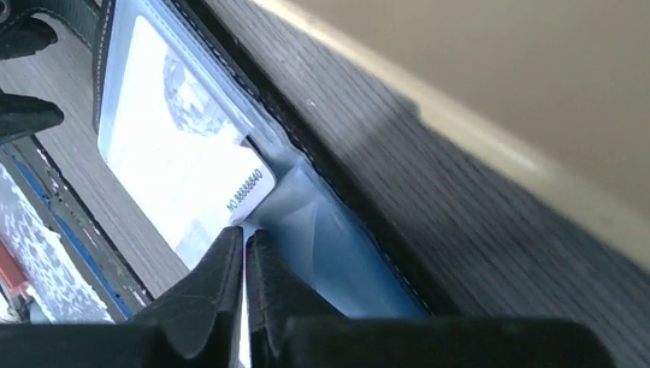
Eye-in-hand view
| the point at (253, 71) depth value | 12 cm |
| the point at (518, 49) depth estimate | 5 cm |
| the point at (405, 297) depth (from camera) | 12 cm |
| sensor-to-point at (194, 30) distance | 12 cm |
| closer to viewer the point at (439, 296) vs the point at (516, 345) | The point at (516, 345) |
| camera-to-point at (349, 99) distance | 10 cm |
